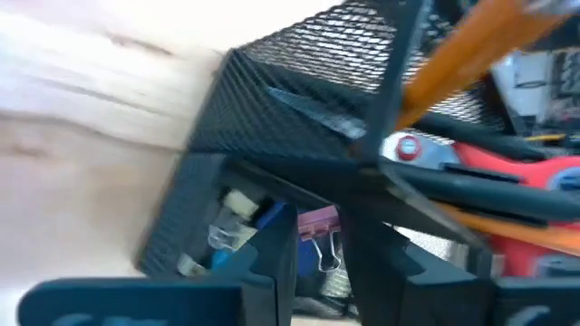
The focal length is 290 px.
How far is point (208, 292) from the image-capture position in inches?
1.37

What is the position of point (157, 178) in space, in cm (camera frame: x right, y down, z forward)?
(-5.9, 0.6, 12.8)

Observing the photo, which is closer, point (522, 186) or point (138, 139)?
point (522, 186)

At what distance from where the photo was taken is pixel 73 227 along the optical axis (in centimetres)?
10.9

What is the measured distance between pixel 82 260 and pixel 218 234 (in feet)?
0.177

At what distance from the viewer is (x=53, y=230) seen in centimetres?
10.5

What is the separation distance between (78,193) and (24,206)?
0.61 inches

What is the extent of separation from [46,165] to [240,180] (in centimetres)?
7.4

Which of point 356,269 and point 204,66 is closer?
point 356,269

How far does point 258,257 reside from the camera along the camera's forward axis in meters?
0.065

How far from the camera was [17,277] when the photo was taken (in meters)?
0.100

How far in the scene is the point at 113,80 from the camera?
0.115 m

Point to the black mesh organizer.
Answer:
(299, 81)

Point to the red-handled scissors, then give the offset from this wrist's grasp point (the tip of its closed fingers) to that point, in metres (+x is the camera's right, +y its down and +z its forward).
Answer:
(516, 166), offset (0.075, -0.019, 0.001)

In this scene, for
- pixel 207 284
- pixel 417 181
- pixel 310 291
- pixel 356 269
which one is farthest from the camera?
pixel 310 291

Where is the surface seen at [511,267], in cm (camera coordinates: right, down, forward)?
(8.0, 3.7, 10.7)

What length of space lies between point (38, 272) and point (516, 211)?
0.548 ft

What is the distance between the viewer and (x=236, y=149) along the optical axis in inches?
4.26

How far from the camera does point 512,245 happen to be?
107 mm

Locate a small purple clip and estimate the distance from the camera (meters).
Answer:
[316, 222], 0.105 meters
